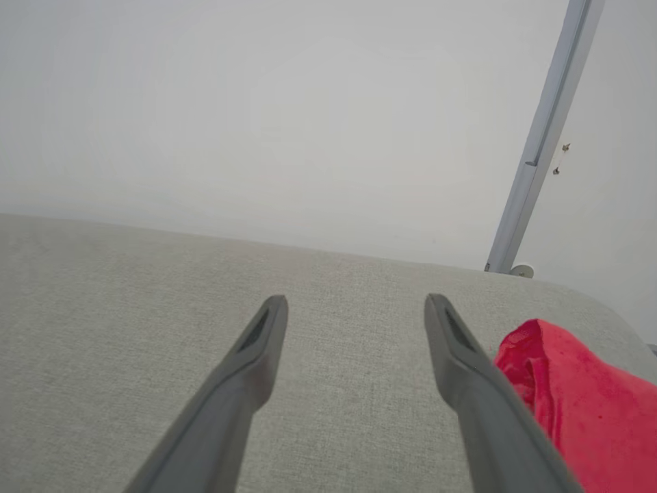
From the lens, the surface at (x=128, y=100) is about 54 centimetres away.
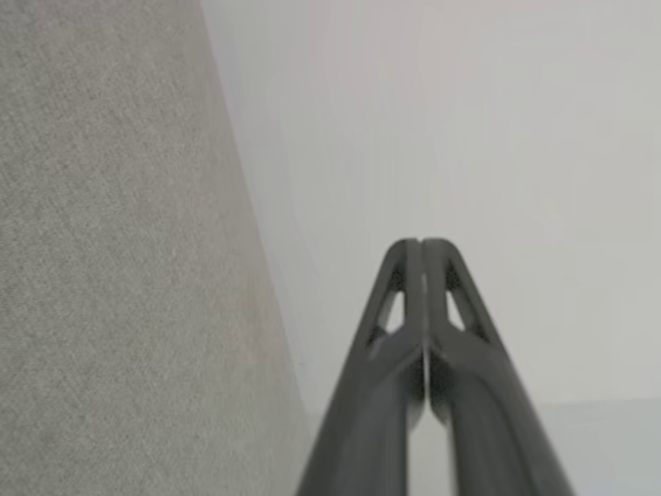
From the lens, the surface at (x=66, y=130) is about 23 centimetres away.
